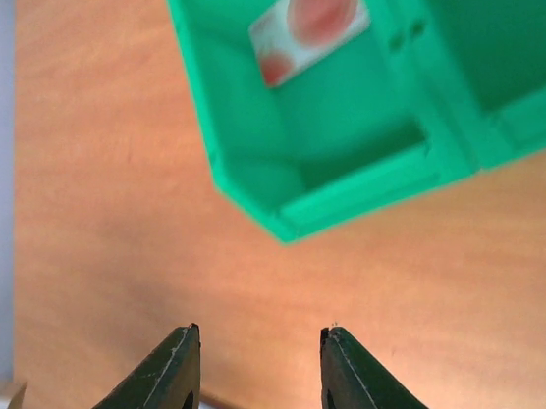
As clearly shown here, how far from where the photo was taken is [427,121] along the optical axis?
0.168 metres

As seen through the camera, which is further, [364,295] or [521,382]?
[364,295]

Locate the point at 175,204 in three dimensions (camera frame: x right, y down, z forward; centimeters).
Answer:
(-9.1, 0.0, 35.8)

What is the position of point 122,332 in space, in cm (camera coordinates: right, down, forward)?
(-16.3, 14.0, 40.9)

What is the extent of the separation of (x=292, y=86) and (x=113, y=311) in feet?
1.024

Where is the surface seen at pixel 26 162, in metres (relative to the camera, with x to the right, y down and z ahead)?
(-0.368, -0.063, 0.558)

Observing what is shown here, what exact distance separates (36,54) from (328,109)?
0.487m

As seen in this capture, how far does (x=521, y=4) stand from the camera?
7.90 inches

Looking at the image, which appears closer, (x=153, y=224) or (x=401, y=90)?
(x=401, y=90)

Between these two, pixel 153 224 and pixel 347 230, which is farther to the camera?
pixel 153 224

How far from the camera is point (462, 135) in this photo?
171 mm

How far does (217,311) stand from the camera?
0.326 m

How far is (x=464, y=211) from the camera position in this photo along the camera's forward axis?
21.6 cm

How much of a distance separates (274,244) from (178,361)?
0.711 feet

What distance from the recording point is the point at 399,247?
0.778ft

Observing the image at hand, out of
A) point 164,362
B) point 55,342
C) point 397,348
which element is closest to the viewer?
point 164,362

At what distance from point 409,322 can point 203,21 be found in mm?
231

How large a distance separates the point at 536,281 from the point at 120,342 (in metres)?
0.385

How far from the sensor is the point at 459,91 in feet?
0.516

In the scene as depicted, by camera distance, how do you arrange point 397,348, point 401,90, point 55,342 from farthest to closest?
1. point 55,342
2. point 397,348
3. point 401,90

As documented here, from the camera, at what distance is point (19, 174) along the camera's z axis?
1.881 ft

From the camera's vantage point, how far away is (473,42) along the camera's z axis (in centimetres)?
21.2

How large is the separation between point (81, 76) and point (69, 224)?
185 millimetres
